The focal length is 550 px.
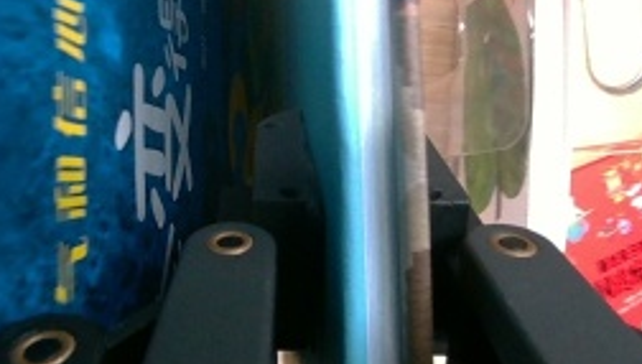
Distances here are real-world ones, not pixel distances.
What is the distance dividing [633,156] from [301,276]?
0.446 m

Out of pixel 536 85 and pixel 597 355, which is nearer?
pixel 597 355

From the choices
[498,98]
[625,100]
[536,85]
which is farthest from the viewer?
[625,100]

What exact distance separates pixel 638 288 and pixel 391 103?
0.454 metres

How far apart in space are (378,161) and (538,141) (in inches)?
8.34

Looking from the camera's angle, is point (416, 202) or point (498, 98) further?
point (498, 98)

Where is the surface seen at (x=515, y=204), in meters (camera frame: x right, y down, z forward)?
(0.092, 0.010, 0.271)

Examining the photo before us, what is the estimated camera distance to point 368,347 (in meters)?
0.068

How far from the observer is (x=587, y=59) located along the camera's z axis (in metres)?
0.325

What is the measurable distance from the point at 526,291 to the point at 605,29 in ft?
0.993

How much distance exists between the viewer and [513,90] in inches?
10.79

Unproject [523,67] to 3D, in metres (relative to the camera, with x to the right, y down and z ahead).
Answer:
(0.096, -0.055, 0.269)

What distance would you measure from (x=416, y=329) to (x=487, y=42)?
26.5cm

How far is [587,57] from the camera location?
1.065 ft

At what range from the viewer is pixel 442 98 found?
33.4cm

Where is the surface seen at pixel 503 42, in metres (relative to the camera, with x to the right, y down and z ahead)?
(0.093, -0.072, 0.288)

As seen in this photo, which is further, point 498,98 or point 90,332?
point 498,98

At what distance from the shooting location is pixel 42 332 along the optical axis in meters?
0.059

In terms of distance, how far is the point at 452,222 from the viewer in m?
0.079

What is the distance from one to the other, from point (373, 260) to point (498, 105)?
0.236m

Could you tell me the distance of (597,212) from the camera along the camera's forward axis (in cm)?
43.3

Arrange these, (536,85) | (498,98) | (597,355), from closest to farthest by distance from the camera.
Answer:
(597,355) < (536,85) < (498,98)

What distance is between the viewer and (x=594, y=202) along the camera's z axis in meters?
0.433
